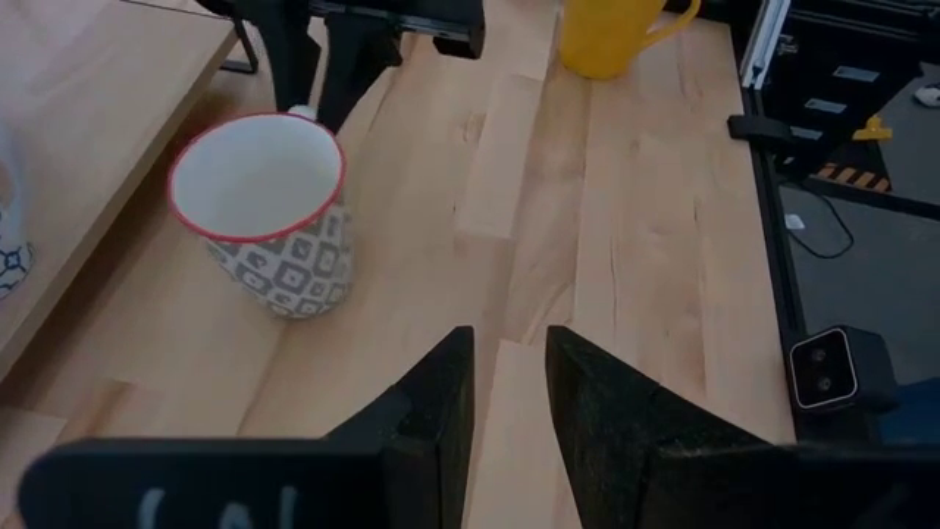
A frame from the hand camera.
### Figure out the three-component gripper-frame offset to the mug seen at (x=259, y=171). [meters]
Left by 0.131m, up by 0.016m, forward by 0.171m.

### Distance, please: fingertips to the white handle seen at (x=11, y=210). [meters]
Around 0.277m.

